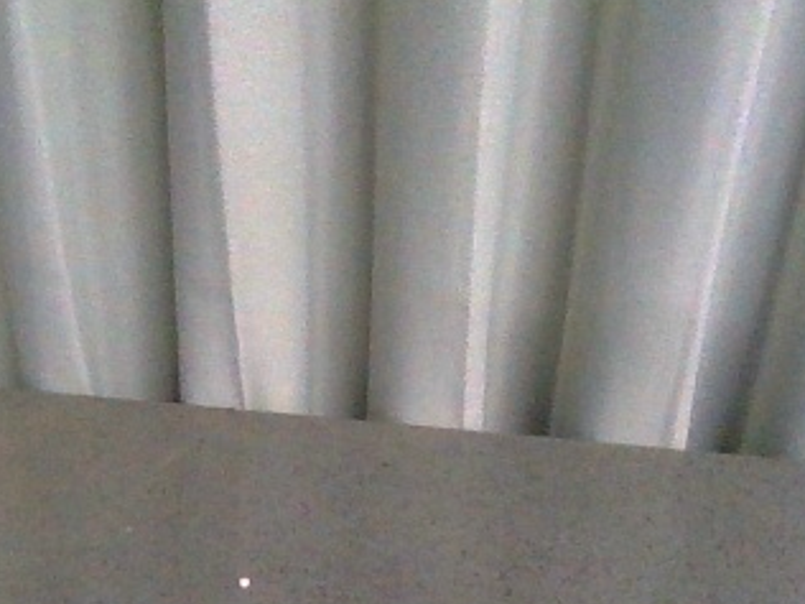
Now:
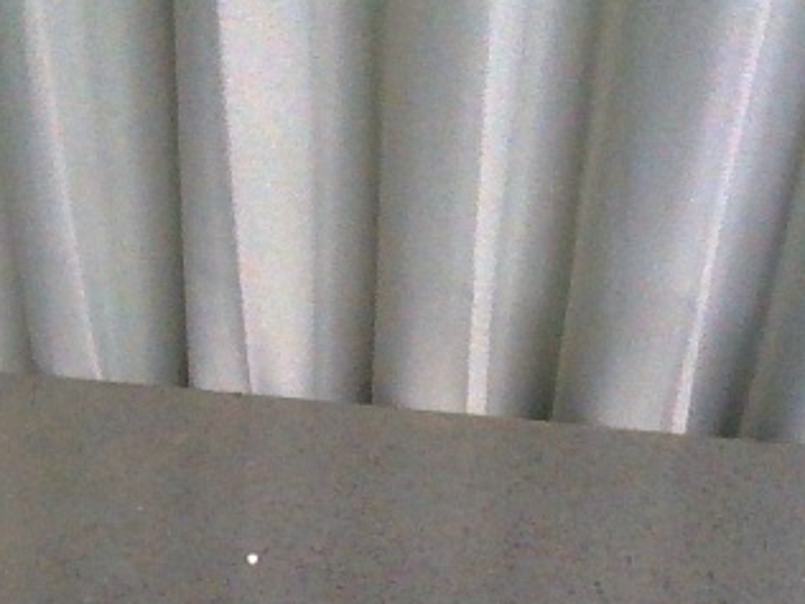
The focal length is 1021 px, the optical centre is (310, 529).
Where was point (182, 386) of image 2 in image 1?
[173, 401]
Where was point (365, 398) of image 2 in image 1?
[360, 414]
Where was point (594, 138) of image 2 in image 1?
[593, 150]
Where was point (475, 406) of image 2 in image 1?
[472, 422]
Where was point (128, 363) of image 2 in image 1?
[119, 378]
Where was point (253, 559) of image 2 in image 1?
[245, 582]
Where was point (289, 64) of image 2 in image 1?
[281, 75]
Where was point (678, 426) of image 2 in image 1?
[679, 443]
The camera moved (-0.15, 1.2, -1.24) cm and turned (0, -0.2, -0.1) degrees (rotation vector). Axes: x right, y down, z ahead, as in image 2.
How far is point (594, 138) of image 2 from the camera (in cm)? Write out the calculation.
Same point in image 1: (593, 150)
Lens distortion: small
Corrected for the turn = (593, 150) rotated by (0, 0.2, 0.1) degrees = (598, 150)
Shift in y = 150 − 138 = 12 px
Pixels from centre = 150 − 529 = -379 px
Depth = (focal length × move down − pixels from centre × move ahead) ÷ shift = (1021 × 1.2 − (-379) × (-1.24)) ÷ 12 = (1225.2 − 469.96) ÷ 12 = 755.24 ÷ 12 = 62.9 cm
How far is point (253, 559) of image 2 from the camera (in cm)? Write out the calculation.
Same point in image 1: (245, 582)
Lens distortion: small
Corrected for the turn = (245, 582) rotated by (0, 0.2, 0.1) degrees = (248, 582)
Shift in y = 582 − 559 = 23 px
Pixels from centre = 582 − 529 = 53 px
Depth = (focal length × move down − pixels from centre × move ahead) ÷ shift = (1021 × 1.2 − 53 × (-1.24)) ÷ 23 = (1225.2 − (-65.72)) ÷ 23 = 1290.92 ÷ 23 = 56.1 cm
